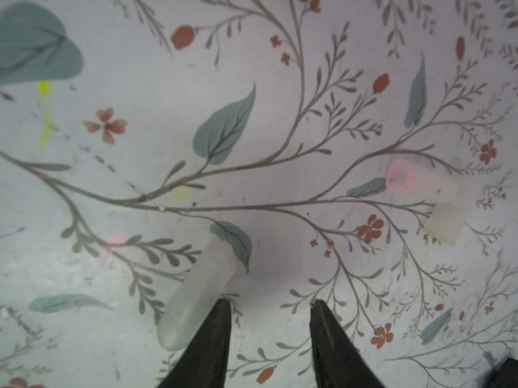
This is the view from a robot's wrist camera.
1. Would the right arm have the shorter reach to the pink cap at pixel (x=411, y=176), if arms stood at the photo's left and right edges?
Yes.
2. Would a sideways shift to the camera's left take the gripper away from or toward the pink cap at pixel (x=411, y=176)?
Away from.
3. After mirroring the image left-to-right, is the yellowish cap at pixel (x=445, y=223) on the left or right side?
Left.
